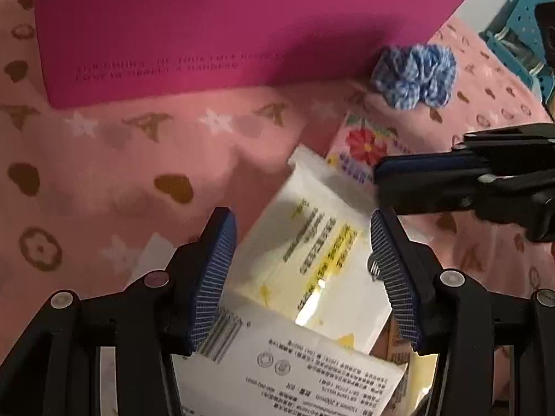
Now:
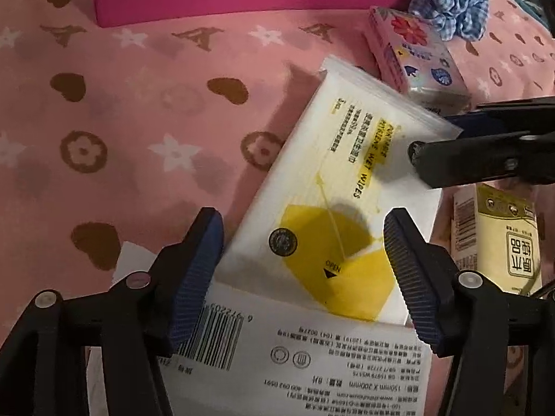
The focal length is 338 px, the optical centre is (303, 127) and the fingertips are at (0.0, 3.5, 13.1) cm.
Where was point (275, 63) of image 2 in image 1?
[222, 156]
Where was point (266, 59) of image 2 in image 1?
[214, 151]
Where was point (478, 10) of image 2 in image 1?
[445, 76]
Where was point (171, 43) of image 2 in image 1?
[121, 132]
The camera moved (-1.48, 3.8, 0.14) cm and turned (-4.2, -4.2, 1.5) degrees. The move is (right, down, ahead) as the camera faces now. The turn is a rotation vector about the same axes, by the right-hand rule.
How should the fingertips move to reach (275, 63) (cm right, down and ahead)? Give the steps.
In image 1: (222, 156)
Lens distortion: small
With the camera's turn undone = (222, 156) rotated by (4.2, 4.2, -1.5) degrees = (248, 133)
Shift in y = 133 - 63 = 70 px
Pixels from centre = 133 - 127 = 6 px
Depth = (focal length · move down - pixels from centre · move ahead) / shift = (338 · 3.8 - 6 · 0.14) / 70 = (1284.4 - 0.84) / 70 = 1283.56 / 70 = 18.3 cm
Right of the camera = (x - centre x) · depth / focal length = (275 - 303) · 18.3 / 338 = -1.5 cm
Down from the camera = (y - centre y) · depth / focal length = (63 - 127) · 18.3 / 338 = -3.5 cm
Offset = (right, down, depth) - fingertips = (-1.5, -3.5, 18.3) - (0.0, 3.5, 13.1) = (-1.5, -7.0, 5.2) cm
Between the fingers? no
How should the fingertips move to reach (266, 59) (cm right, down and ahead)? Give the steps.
In image 1: (214, 151)
Lens distortion: small
With the camera's turn undone = (214, 151) rotated by (4.2, 4.2, -1.5) degrees = (241, 128)
Shift in y = 128 - 59 = 69 px
Pixels from centre = 128 - 127 = 1 px
Depth = (focal length · move down - pixels from centre · move ahead) / shift = (338 · 3.8 - 1 · 0.14) / 69 = (1284.4 - 0.14) / 69 = 1284.26 / 69 = 18.6 cm
Right of the camera ≈ -2.1 cm
Down from the camera ≈ -3.9 cm
Offset = (right, down, depth) - fingertips = (-2.1, -3.9, 18.6) - (0.0, 3.5, 13.1) = (-2.1, -7.4, 5.5) cm
Between the fingers? no
